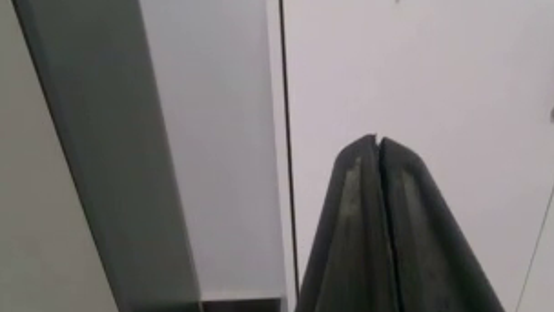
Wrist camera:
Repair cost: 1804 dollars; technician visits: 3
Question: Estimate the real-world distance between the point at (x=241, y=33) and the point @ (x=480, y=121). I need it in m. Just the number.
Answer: 0.338

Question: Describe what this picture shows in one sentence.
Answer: A dark two-fingered gripper points toward plain white and grey upright panels that look like cabinet or door fronts.

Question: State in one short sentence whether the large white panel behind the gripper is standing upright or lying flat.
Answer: The white panel is standing upright.

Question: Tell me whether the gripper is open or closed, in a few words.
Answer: It is closed.

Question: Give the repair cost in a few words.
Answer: 1804 dollars

